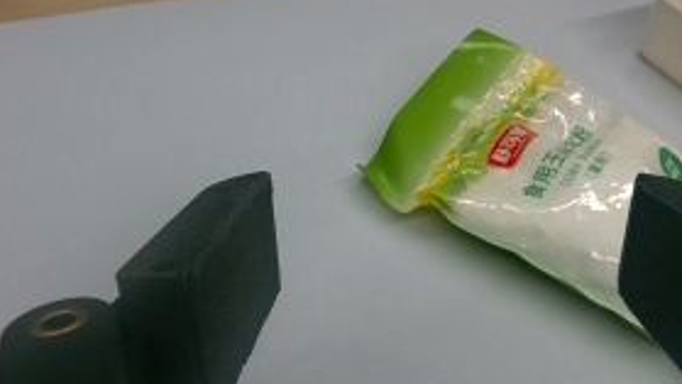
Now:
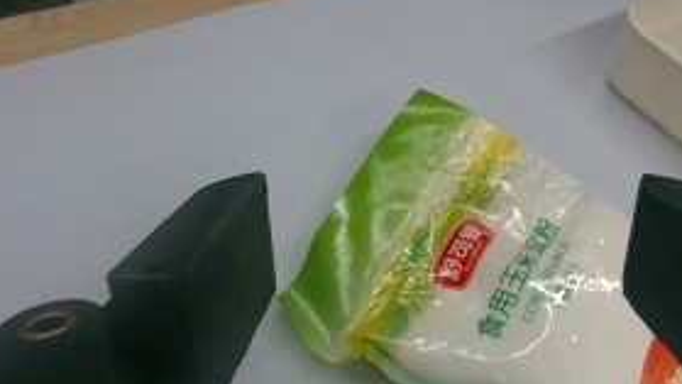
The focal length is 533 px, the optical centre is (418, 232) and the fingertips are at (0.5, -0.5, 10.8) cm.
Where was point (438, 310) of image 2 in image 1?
[490, 180]
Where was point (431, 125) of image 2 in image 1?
[484, 58]
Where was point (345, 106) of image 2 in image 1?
[407, 55]
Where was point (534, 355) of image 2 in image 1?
[570, 210]
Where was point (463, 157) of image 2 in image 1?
[512, 82]
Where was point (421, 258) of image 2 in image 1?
[476, 147]
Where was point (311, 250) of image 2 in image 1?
[384, 139]
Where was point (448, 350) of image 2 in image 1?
[499, 206]
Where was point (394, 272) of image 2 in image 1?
[454, 156]
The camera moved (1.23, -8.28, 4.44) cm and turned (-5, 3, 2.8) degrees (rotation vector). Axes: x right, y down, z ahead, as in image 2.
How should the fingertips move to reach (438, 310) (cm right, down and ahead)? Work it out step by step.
In image 1: (490, 180)
Lens distortion: small
With the camera's turn undone = (490, 180) rotated by (5, -3, -2.8) degrees = (459, 130)
Disparity in y = 130 - 310 = -180 px
Pixels from centre = 130 - 232 = -102 px
Depth = (focal length · move down - pixels from centre · move ahead) / disparity = (533 · (-8.28) - (-102) · 4.44) / (-180) = (-4413.24 - (-452.88)) / (-180) = -3960.36 / (-180) = 22.0 cm
Right of the camera = (x - centre x) · depth / focal length = (438 - 418) · 22.0 / 533 = 0.8 cm
Down from the camera = (y - centre y) · depth / focal length = (310 - 232) · 22.0 / 533 = 3.2 cm
Offset = (right, down, depth) - fingertips = (0.8, 3.2, 22.0) - (0.5, -0.5, 10.8) = (0.3, 3.7, 11.2) cm
Between the fingers? no
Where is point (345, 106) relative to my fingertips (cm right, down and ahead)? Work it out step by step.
In image 1: (407, 55)
Lens distortion: small
With the camera's turn undone = (407, 55) rotated by (5, -3, -2.8) degrees = (368, 3)
Disparity in y = 3 - 106 = -103 px
Pixels from centre = 3 - 232 = -229 px
Depth = (focal length · move down - pixels from centre · move ahead) / disparity = (533 · (-8.28) - (-229) · 4.44) / (-103) = (-4413.24 - (-1016.76)) / (-103) = -3396.48 / (-103) = 33.0 cm
Right of the camera = (x - centre x) · depth / focal length = (345 - 418) · 33.0 / 533 = -4.5 cm
Down from the camera = (y - centre y) · depth / focal length = (106 - 232) · 33.0 / 533 = -7.8 cm
Offset = (right, down, depth) - fingertips = (-4.5, -7.8, 33.0) - (0.5, -0.5, 10.8) = (-5.0, -7.3, 22.2) cm
Between the fingers? no
